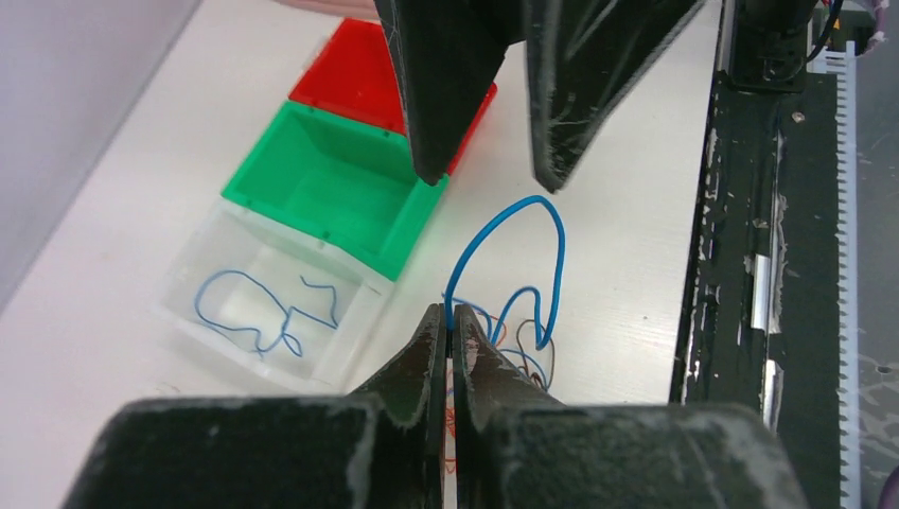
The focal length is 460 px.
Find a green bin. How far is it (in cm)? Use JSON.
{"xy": [318, 180], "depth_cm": 51.4}
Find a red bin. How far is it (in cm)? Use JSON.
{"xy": [360, 74], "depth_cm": 53.7}
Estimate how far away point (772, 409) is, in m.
0.36
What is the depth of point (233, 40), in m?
0.63
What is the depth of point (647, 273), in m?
0.42
